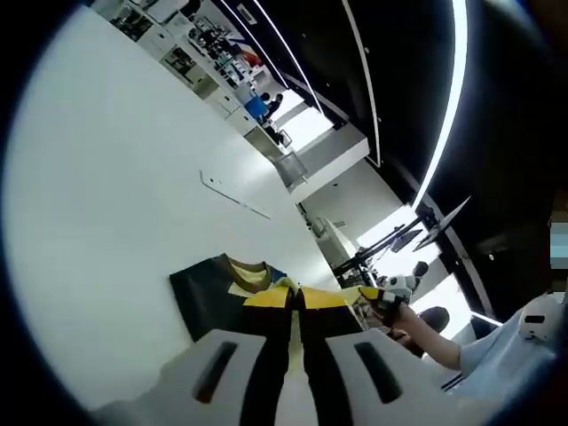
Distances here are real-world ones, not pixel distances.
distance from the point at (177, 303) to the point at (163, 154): 27 centimetres
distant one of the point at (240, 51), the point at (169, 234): The point at (240, 51)
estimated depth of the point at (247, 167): 72 centimetres
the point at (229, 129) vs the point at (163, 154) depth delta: 54 centimetres
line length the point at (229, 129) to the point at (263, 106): 179 centimetres
